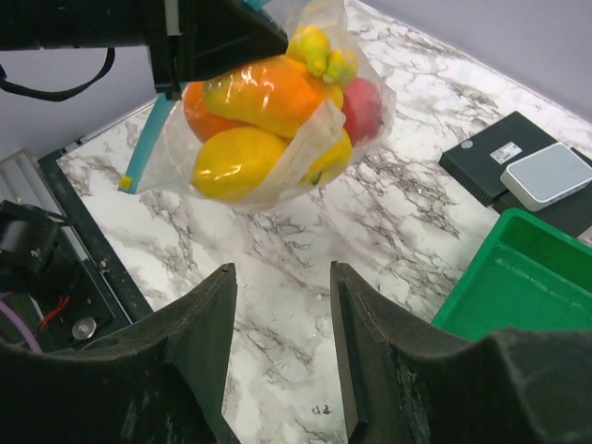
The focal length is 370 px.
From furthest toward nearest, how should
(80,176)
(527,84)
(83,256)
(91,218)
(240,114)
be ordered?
1. (527,84)
2. (80,176)
3. (91,218)
4. (83,256)
5. (240,114)

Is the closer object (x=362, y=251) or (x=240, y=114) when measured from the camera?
(x=240, y=114)

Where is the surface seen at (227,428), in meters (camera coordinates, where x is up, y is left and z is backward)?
(-0.231, 0.077, -0.408)

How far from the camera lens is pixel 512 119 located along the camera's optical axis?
22.67 inches

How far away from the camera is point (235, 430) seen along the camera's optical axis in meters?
0.41

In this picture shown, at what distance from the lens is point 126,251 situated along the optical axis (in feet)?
1.75

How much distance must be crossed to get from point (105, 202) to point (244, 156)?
1.294 feet

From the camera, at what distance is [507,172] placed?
501mm

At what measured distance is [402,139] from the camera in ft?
1.98

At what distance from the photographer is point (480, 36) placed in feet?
2.19

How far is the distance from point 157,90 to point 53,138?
0.57 meters

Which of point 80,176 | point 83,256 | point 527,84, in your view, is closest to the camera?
point 83,256

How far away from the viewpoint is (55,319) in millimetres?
478

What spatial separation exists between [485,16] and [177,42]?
2.101ft

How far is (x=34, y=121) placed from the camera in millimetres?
628

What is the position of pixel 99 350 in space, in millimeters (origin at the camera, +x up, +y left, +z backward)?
(-24, 36, -67)

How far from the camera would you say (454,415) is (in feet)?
0.14

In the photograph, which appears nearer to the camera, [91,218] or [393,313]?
[393,313]

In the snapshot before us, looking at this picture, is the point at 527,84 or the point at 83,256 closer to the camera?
the point at 83,256

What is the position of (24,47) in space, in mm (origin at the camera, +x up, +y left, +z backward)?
(91, 141, -191)

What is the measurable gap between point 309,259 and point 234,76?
0.29 metres

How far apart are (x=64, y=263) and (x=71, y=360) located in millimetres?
514

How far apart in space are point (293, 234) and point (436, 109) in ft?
1.13
